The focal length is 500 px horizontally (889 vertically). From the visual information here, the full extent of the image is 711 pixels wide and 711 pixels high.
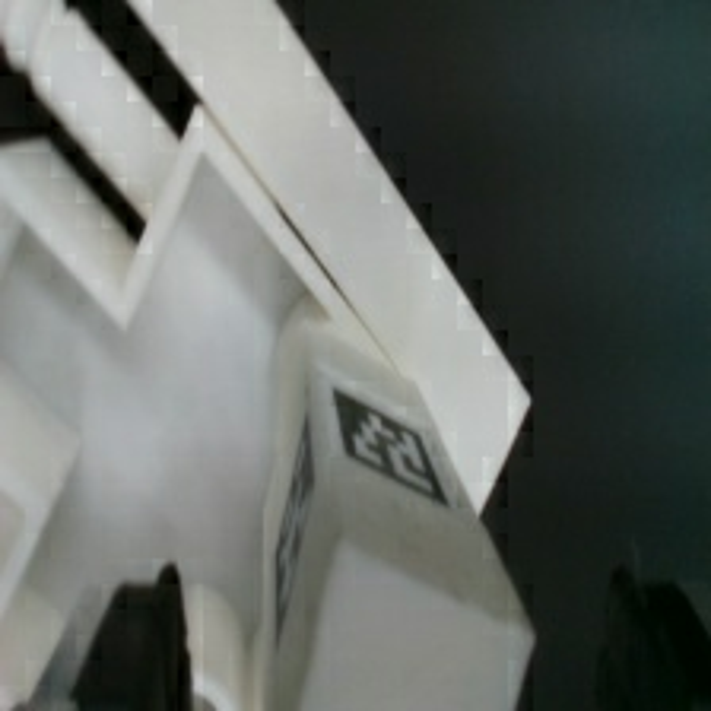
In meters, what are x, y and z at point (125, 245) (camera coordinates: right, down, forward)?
(-0.065, -0.016, 0.140)

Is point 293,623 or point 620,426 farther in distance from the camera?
point 620,426

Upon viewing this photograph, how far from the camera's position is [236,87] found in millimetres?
115

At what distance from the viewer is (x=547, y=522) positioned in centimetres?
18.6

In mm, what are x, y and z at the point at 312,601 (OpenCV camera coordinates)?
(-6, 19, 68)

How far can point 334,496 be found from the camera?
71 millimetres

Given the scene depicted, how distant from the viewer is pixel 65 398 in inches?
5.76

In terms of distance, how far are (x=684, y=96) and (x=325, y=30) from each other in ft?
0.401

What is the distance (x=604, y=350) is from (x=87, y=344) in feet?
0.556

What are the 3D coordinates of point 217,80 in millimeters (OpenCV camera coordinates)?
(-33, -35, 115)

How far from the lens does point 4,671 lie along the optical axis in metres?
0.153

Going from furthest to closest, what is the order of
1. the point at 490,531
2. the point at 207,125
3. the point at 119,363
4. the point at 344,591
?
the point at 490,531 > the point at 119,363 > the point at 207,125 > the point at 344,591

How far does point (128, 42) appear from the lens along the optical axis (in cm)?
13.6

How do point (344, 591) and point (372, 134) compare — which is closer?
point (344, 591)

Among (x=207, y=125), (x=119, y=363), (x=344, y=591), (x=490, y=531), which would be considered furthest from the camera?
(x=490, y=531)

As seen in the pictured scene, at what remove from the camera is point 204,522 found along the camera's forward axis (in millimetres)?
160

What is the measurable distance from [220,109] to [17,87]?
2.47 inches

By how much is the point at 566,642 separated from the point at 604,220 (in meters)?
0.093

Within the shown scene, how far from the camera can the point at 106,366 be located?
5.79 inches

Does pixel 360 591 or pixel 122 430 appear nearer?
pixel 360 591

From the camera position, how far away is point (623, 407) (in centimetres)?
18.5

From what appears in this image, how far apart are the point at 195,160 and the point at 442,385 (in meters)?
0.072
